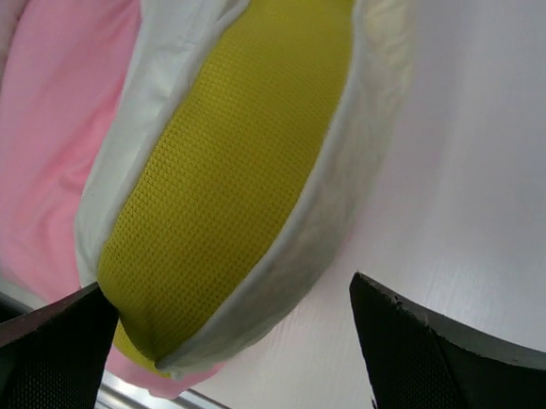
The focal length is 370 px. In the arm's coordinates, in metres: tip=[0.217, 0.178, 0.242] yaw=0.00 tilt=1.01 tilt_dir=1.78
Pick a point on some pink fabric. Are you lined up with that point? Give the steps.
Pink fabric: at (71, 51)
Where the gripper would land if it went straight down: (234, 279)
Gap right in the image ≈ -0.225 m
Gap up in the image ≈ 0.223 m
Image right, in the arm's axes = (cos(yaw), sin(yaw)) = (cos(0.00), sin(0.00)) = (1.000, 0.000)
Image up, in the arm's axes = (-sin(yaw), cos(yaw)) = (0.000, 1.000)
Move = gap right × image right + gap up × image up = -0.225 × (1.000, 0.000) + 0.223 × (0.000, 1.000) = (-0.225, 0.223) m
Target = tip + move = (0.217, 0.178) + (-0.225, 0.223) = (-0.008, 0.401) m
Length of the move = √((-0.225)² + 0.223²) = 0.317 m
Lined up (within 0.02 m)? 0.317 ≥ 0.02, so no
